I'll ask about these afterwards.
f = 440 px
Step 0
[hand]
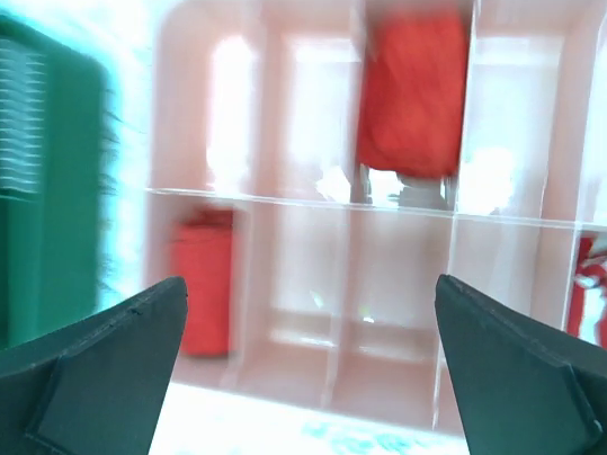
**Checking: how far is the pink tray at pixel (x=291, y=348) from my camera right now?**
33.5 cm.

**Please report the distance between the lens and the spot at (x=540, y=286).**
28.1 cm.

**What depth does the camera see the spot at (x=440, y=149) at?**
23.6 cm.

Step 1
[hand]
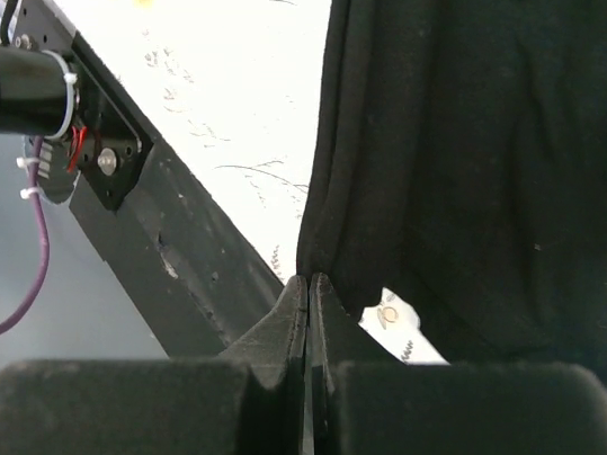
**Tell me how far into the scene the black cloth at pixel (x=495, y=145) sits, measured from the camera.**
16.6 cm.

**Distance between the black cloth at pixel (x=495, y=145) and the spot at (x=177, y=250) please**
21.3 cm.

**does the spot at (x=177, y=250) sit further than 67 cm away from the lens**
No.

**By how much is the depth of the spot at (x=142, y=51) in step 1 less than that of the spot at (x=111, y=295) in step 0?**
7.4 cm.

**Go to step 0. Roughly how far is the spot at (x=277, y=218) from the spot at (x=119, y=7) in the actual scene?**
21.1 cm.

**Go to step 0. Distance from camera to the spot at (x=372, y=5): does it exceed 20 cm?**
Yes.

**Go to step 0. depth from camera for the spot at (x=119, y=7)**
35.1 cm.

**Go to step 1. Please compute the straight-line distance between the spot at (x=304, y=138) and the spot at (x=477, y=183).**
9.3 cm.

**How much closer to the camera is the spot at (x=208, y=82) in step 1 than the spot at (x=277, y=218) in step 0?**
6.8 cm.

